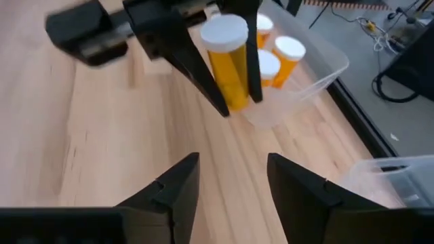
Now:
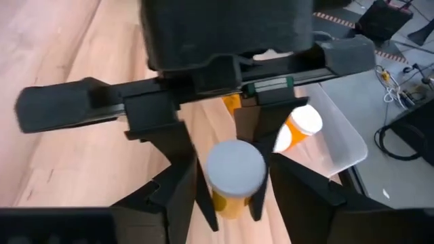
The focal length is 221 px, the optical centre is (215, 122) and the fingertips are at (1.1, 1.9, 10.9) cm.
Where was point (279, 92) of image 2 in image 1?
out of view
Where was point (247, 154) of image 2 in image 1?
[234, 22]
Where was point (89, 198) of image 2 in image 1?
[123, 154]
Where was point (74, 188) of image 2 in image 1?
[108, 142]
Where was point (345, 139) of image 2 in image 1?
[324, 56]
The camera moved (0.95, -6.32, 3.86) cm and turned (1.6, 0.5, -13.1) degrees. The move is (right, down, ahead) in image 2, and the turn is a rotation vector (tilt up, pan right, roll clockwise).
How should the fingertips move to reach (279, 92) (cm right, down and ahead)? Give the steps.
Match in image 1: out of view, so can't triangulate
Depth by eye: about 11.7 cm
Right of the camera = (x - centre x) * depth / focal length = (279 - 215) * 11.7 / 221 = 3.4 cm
Down from the camera = (y - centre y) * depth / focal length = (92 - 122) * 11.7 / 221 = -1.6 cm
Offset = (right, down, depth) - fingertips = (3.4, -1.6, 11.7) - (1.1, 1.9, 10.9) = (2.3, -3.5, 0.8) cm
Between the fingers? no
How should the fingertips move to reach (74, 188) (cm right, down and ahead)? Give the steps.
Match in image 1: (108, 142)
Lens distortion: small
Corrected for the turn = (108, 142) rotated by (-1.6, -0.5, 13.1) degrees = (103, 123)
Parallax in y = 123 - 188 = -65 px
Pixels from centre = 123 - 122 = 1 px
Depth = (focal length * move down - pixels from centre * move ahead) / parallax = (221 * (-6.32) - 1 * 3.86) / (-65) = (-1396.72 - 3.86) / (-65) = -1400.58 / (-65) = 21.5 cm
Right of the camera = (x - centre x) * depth / focal length = (74 - 215) * 21.5 / 221 = -13.7 cm
Down from the camera = (y - centre y) * depth / focal length = (188 - 122) * 21.5 / 221 = 6.4 cm
Offset = (right, down, depth) - fingertips = (-13.7, 6.4, 21.5) - (1.1, 1.9, 10.9) = (-14.8, 4.5, 10.6) cm
Between the fingers? no
